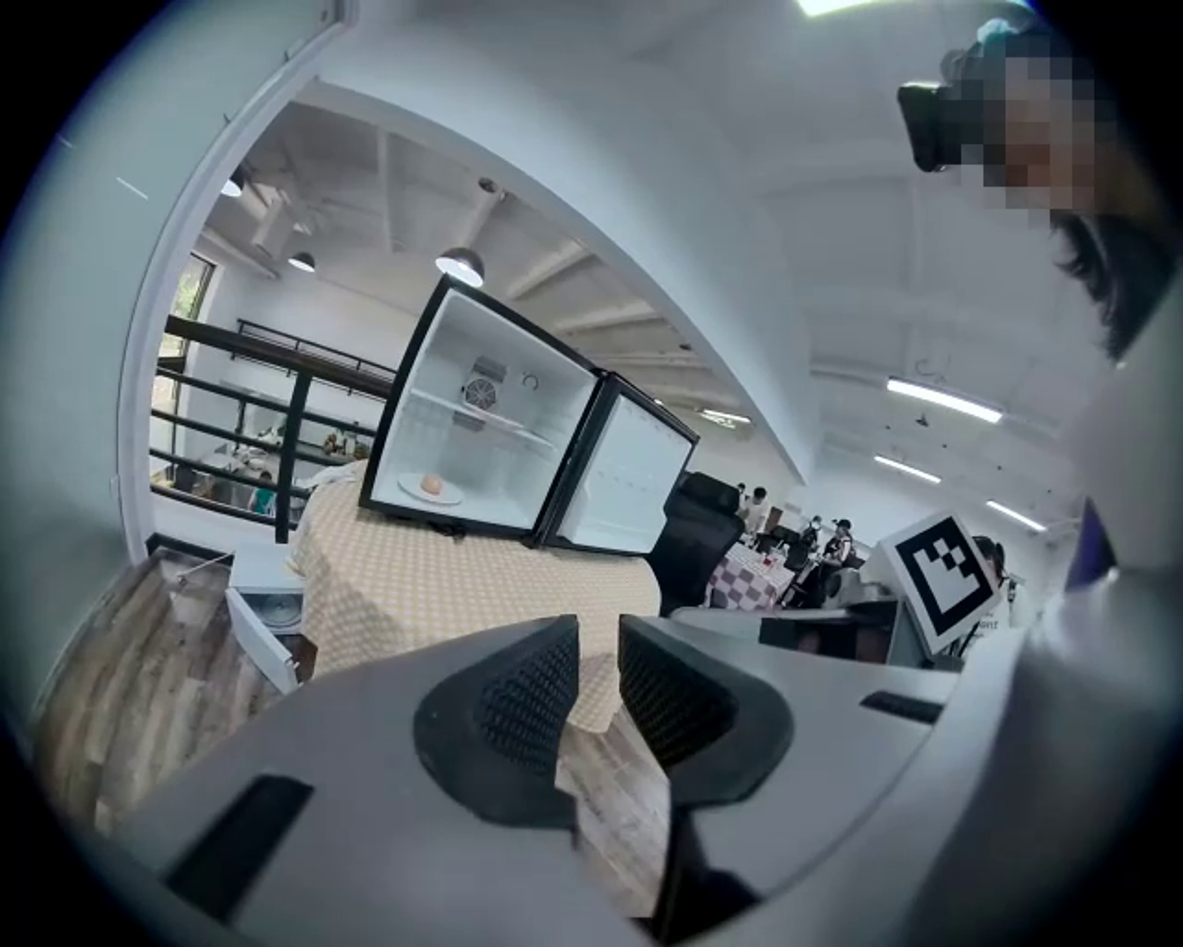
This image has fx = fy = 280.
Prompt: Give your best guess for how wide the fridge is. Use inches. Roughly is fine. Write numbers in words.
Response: eighteen inches

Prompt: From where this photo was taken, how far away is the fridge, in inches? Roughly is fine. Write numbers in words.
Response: twenty-six inches

